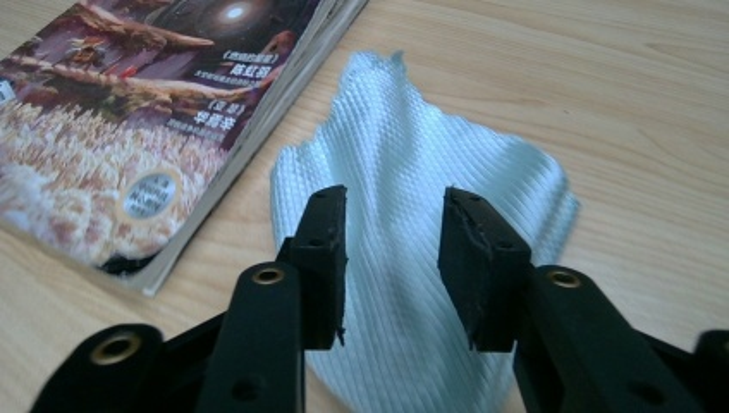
Operator: Depth reading at pixel (375, 124)? A rough figure will do.
Robot: About 17 cm
Operator: I need to know which of pixel (487, 252) and pixel (590, 222) is farther from the camera.
Robot: Pixel (590, 222)
Operator: I'd like to know which is nearer the camera: pixel (470, 243) or pixel (189, 49).
Robot: Pixel (470, 243)
Operator: I need to know if pixel (451, 112) is closer than 9 cm to the camera.
Robot: Nope
Operator: Checking: how far is pixel (413, 288) from my camera right now? A rough figure will do.
Robot: About 14 cm
Operator: What's the 3D distance pixel (375, 124) to pixel (413, 288)? A rough figure will do.
Robot: About 8 cm
